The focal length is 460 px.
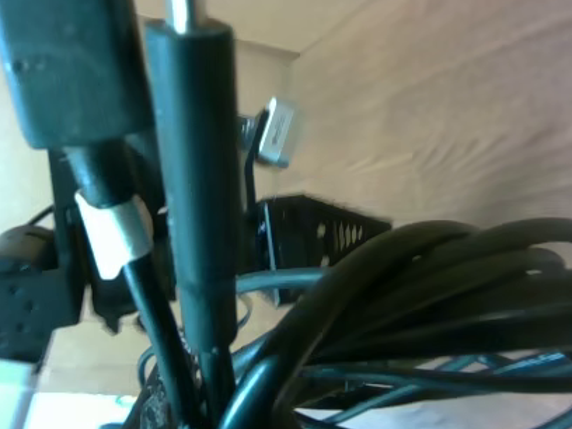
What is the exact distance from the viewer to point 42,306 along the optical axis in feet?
0.804

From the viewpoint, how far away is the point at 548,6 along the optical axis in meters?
0.427

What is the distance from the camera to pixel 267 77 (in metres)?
1.024

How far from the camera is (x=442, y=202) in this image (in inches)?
20.72

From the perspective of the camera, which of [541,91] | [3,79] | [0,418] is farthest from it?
[3,79]

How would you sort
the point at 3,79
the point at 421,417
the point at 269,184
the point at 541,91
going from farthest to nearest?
the point at 269,184
the point at 3,79
the point at 421,417
the point at 541,91

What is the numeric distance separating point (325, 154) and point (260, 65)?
33.8cm

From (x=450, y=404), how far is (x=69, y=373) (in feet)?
2.313

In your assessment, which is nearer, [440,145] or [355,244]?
[355,244]

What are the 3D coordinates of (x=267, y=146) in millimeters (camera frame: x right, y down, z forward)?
(-13, -45, 303)

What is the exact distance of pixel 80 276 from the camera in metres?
0.255

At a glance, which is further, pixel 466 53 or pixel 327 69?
pixel 327 69

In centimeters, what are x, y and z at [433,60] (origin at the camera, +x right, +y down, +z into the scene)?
(17.5, -18.5, 56.5)

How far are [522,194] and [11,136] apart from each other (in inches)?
33.50

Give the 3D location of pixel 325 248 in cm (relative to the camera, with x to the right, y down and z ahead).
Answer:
(2.5, 2.3, 30.9)

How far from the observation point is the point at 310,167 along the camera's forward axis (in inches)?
33.88

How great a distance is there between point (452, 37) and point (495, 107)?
0.120 m

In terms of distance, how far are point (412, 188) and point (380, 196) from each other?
6.8 centimetres

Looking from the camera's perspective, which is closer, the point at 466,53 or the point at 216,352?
the point at 216,352

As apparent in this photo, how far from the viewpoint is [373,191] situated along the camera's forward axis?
654 millimetres

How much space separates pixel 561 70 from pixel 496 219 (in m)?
0.138

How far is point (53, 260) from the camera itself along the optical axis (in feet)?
0.869

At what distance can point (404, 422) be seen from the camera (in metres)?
0.544
